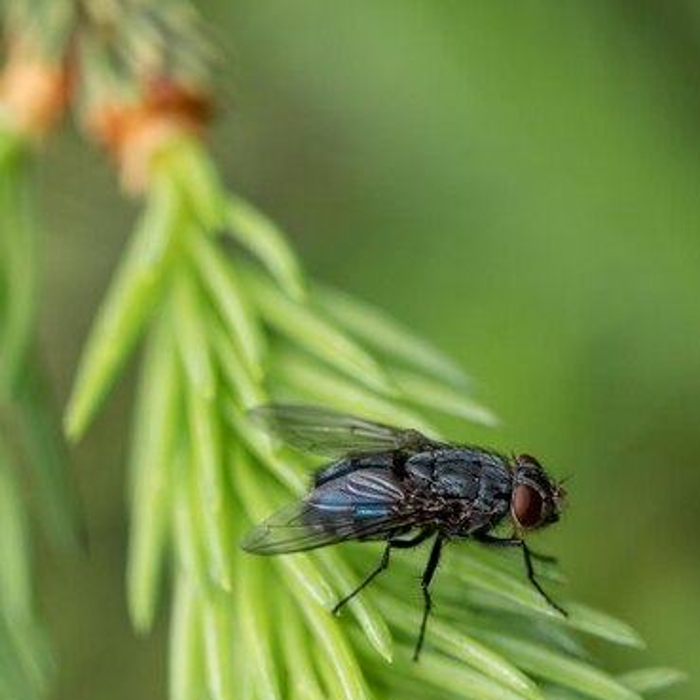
[request] So how long's the fly? Give it in cm. Answer in a sentence.
[reply] Along its longest axis, the fly measures 1.1 centimetres.
